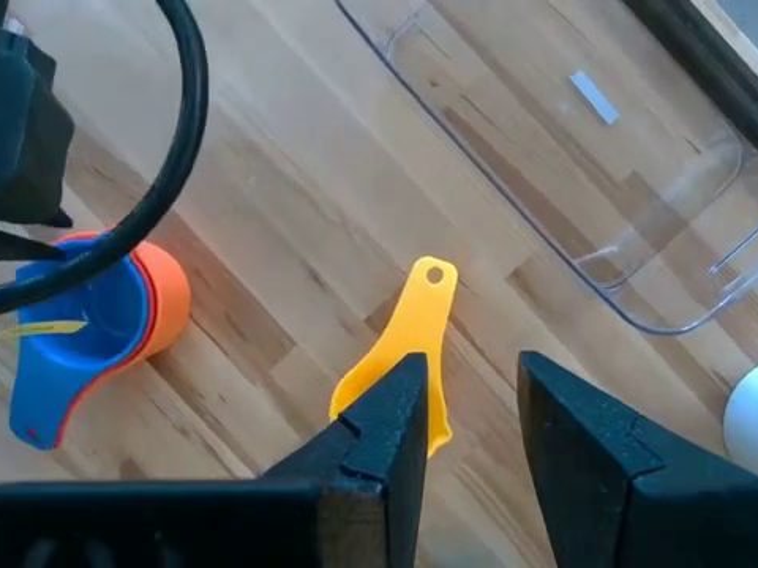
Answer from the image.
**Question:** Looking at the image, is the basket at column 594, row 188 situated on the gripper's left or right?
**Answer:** right

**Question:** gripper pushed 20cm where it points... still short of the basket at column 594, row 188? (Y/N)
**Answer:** Y

